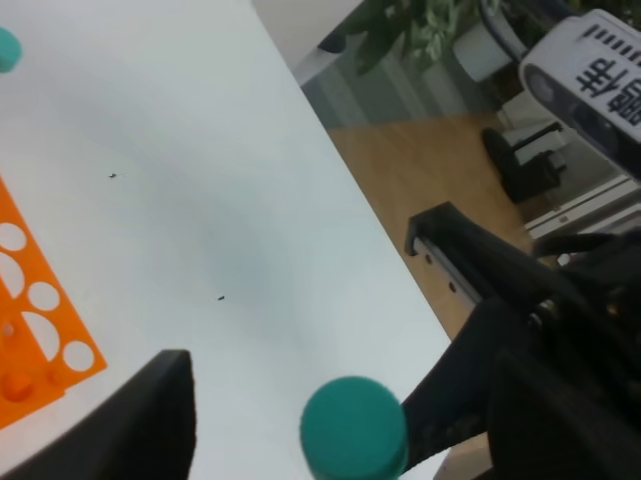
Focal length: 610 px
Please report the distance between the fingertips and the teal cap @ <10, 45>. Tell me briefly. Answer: Close to 274 millimetres.
